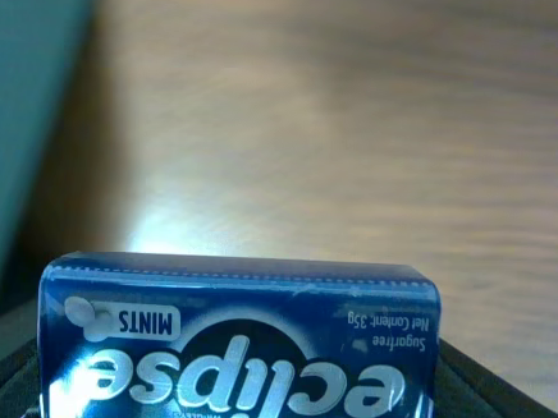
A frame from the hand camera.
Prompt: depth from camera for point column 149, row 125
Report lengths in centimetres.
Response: It's about 21.0 cm away.

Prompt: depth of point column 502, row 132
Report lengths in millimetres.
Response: Roughly 204 mm from the viewpoint.

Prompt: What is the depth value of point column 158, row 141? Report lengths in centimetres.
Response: I'd estimate 21.1 cm.

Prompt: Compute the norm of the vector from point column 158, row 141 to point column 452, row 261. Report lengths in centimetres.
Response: Around 15.9 cm, point to point.

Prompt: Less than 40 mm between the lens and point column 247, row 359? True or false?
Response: false

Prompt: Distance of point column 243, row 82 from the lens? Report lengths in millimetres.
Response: About 205 mm.

